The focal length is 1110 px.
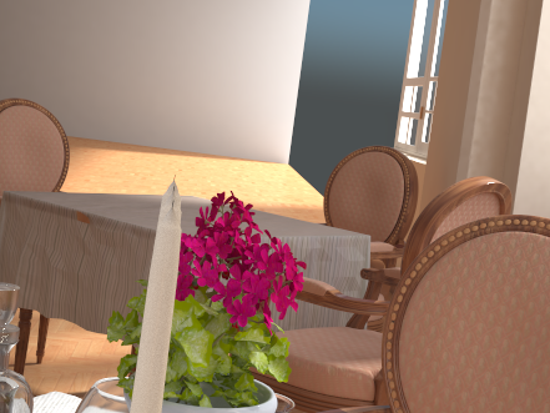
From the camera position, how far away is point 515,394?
5.07ft

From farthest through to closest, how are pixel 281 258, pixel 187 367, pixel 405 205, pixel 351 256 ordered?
1. pixel 405 205
2. pixel 351 256
3. pixel 281 258
4. pixel 187 367

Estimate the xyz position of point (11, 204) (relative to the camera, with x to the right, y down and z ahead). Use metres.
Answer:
(-0.76, -0.01, 3.23)

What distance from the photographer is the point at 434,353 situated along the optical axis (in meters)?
1.60

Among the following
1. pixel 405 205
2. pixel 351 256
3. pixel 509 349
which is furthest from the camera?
pixel 405 205

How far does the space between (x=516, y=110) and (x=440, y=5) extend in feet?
11.0

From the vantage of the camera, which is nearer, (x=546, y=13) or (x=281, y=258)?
(x=281, y=258)

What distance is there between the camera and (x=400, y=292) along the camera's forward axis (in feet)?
5.41

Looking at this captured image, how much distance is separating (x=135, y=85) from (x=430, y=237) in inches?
616

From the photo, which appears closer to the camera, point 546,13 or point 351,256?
point 351,256

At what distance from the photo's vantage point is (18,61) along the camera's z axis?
1772 centimetres

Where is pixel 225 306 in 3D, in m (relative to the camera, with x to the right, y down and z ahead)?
(-0.03, 0.06, 0.68)

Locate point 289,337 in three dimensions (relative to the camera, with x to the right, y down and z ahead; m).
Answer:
(0.04, 0.34, 2.94)

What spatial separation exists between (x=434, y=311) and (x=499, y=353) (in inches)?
4.4

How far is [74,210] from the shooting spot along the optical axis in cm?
306

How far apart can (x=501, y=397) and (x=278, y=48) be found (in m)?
16.6

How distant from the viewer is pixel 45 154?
12.9 feet

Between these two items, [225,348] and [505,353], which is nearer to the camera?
[225,348]

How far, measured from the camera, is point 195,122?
17996 mm

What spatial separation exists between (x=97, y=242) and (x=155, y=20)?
15.2m

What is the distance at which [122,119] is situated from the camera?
1792 cm

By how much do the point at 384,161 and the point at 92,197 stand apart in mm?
1110

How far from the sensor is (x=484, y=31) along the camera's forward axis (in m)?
3.69
